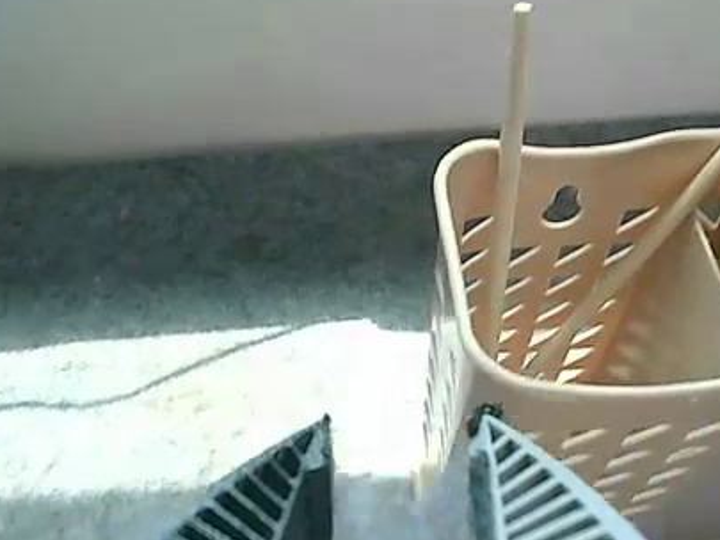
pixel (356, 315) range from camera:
14 in
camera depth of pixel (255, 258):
15 in
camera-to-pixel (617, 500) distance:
9 in
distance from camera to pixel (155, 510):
12 in
